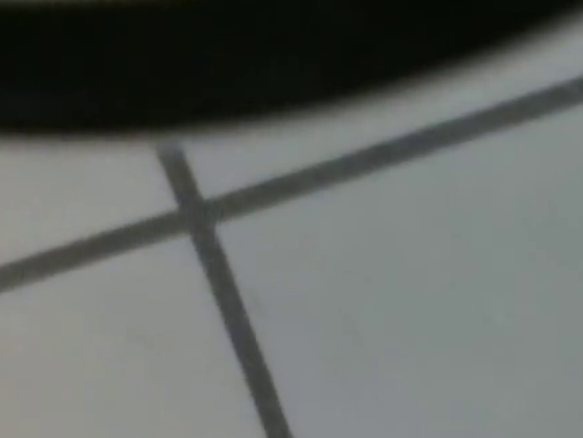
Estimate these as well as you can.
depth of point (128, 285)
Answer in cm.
about 11.2 cm
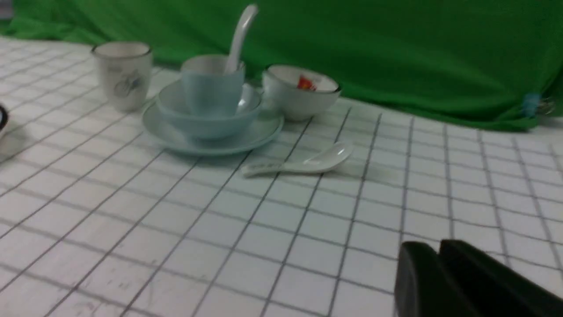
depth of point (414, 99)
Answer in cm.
about 62.6 cm
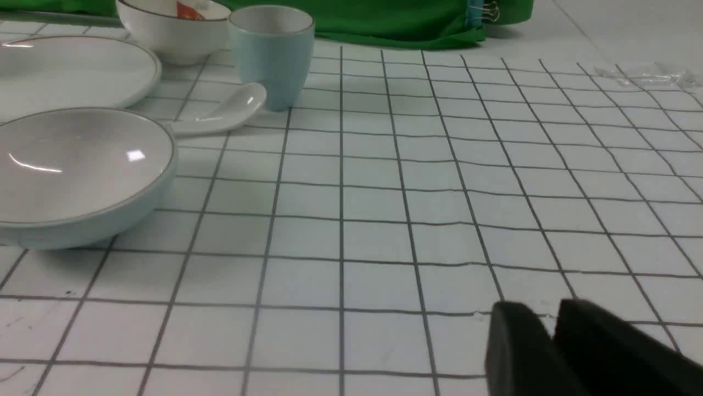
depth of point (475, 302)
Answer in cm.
about 29.2 cm
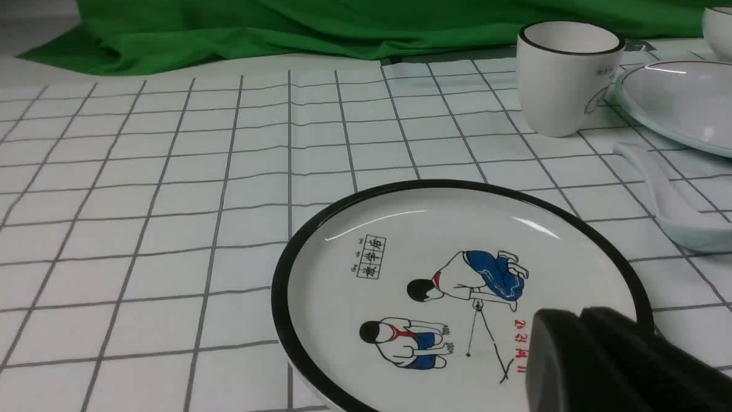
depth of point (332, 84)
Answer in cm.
about 54.7 cm
